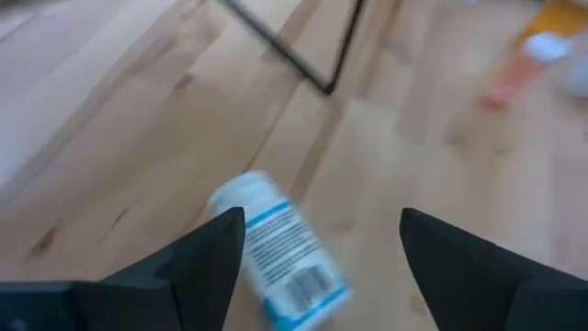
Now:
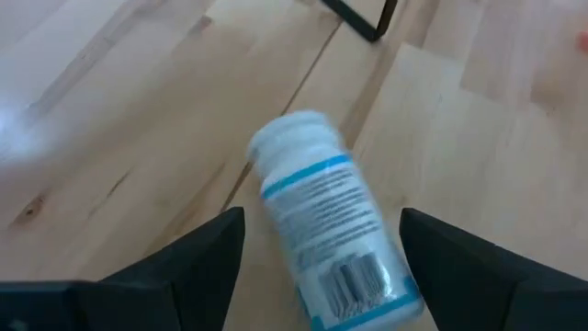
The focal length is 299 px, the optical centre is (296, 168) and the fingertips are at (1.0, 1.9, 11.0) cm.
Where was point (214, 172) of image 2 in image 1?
[196, 211]
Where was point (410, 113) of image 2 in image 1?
[354, 156]
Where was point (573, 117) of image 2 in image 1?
[476, 156]
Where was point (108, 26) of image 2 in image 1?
[104, 81]
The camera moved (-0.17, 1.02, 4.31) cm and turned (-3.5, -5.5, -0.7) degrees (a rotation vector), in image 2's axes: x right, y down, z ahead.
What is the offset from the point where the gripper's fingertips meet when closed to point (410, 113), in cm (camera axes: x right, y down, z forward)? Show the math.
Same point in image 1: (354, 156)
Lens distortion: small
Without the rotation = (354, 156) rotated by (3.5, 5.5, 0.7) degrees = (385, 138)
Parallax in x = 385 - 410 = -25 px
Pixels from centre = 385 - 296 = 89 px
Depth = (focal length * move right - pixels from centre * move ahead) / parallax = (299 * (-0.17) - 89 * 4.31) / (-25) = (-50.83 - 383.59) / (-25) = -434.42 / (-25) = 17.4 cm
Right of the camera = (x - centre x) * depth / focal length = (410 - 296) * 17.4 / 299 = 6.6 cm
Down from the camera = (y - centre y) * depth / focal length = (113 - 168) * 17.4 / 299 = -3.2 cm
From the fingertips = (right, down, depth) - fingertips = (6.6, -3.2, 17.4) - (1.0, 1.9, 11.0) = (5.6, -5.1, 6.4) cm
Between the fingers? no
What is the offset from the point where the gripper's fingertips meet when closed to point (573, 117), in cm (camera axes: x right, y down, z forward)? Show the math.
Same point in image 1: (476, 156)
Lens distortion: small
Without the rotation = (476, 156) rotated by (3.5, 5.5, 0.7) degrees = (519, 139)
Parallax in x = 519 - 573 = -54 px
Pixels from centre = 519 - 296 = 223 px
Depth = (focal length * move right - pixels from centre * move ahead) / parallax = (299 * (-0.17) - 223 * 4.31) / (-54) = (-50.83 - 961.13) / (-54) = -1011.96 / (-54) = 18.7 cm
Right of the camera ~ 17.6 cm
Down from the camera ~ -3.2 cm
From the fingertips = (right, down, depth) - fingertips = (17.6, -3.2, 18.7) - (1.0, 1.9, 11.0) = (16.6, -5.1, 7.7) cm
Between the fingers? no
